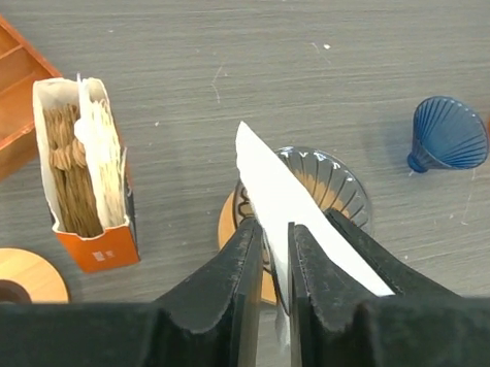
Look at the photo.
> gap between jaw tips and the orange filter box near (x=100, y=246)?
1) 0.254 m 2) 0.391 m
1)
